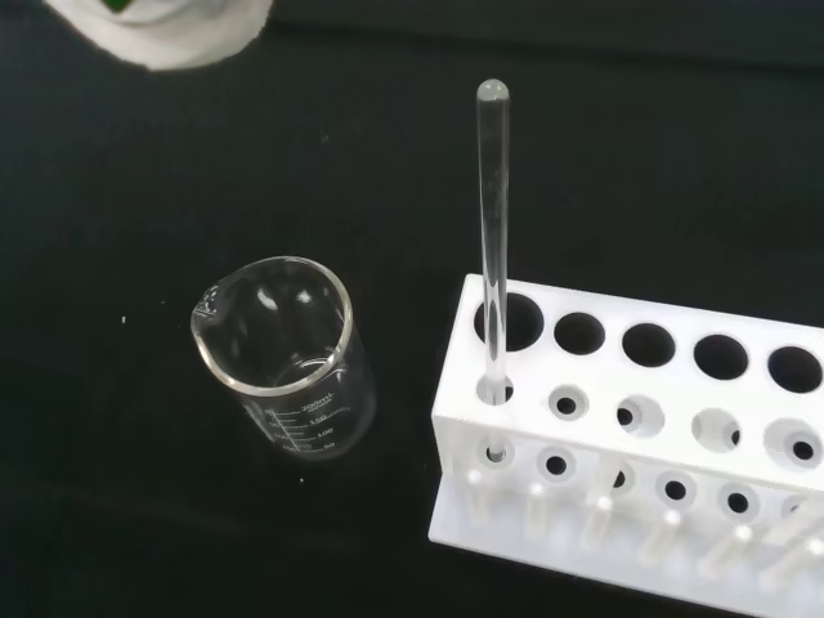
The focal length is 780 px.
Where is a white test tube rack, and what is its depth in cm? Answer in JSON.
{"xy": [643, 437], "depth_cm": 31.1}
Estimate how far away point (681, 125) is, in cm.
49.5
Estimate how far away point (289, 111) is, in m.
0.535
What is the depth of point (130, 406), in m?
0.436
